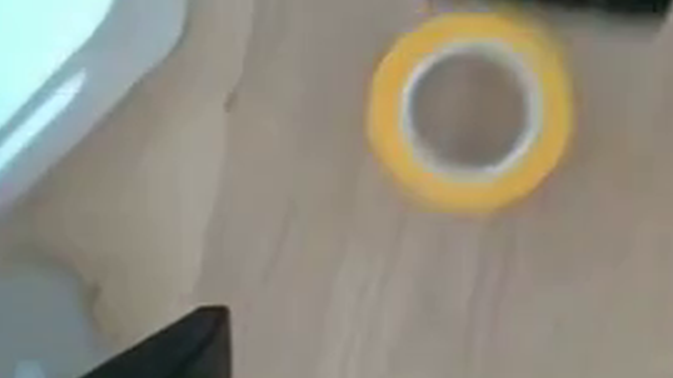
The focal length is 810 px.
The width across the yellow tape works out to 6.1 centimeters.
